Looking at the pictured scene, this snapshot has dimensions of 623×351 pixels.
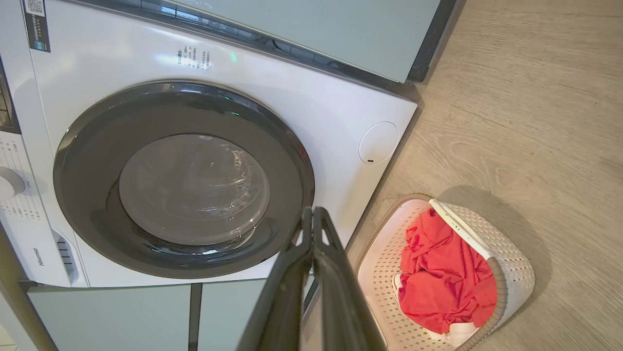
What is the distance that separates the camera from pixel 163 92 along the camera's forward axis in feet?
1.189

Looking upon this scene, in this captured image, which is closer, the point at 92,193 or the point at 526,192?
the point at 526,192

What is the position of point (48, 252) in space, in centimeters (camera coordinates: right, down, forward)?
(-56.2, 17.0, 48.7)

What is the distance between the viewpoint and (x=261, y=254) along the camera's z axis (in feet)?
2.063

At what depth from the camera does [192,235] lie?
0.592 metres

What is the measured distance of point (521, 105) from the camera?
0.403 metres

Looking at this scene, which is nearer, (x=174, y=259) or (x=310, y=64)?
(x=310, y=64)

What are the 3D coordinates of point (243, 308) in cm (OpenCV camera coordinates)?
(-22.2, 45.4, 79.7)

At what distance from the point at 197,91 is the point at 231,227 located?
360mm

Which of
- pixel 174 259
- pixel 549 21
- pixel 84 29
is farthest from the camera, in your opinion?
pixel 174 259

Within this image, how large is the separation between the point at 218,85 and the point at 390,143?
41.5 cm

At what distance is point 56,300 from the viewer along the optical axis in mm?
557

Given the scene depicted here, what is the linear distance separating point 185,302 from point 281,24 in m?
0.771

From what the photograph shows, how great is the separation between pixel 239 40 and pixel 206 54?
6.2cm

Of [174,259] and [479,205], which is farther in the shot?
[174,259]

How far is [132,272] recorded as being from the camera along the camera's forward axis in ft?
1.887

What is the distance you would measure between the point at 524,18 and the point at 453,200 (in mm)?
358

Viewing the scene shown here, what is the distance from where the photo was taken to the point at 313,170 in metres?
0.572

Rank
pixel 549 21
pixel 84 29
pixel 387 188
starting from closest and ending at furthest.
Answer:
pixel 84 29 → pixel 549 21 → pixel 387 188

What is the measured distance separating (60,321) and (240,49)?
2.764 ft

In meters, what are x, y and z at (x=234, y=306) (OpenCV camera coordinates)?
(-0.247, 0.436, 0.779)

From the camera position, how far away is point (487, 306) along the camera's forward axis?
35.5 centimetres

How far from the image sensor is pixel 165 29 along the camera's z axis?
1.194 ft
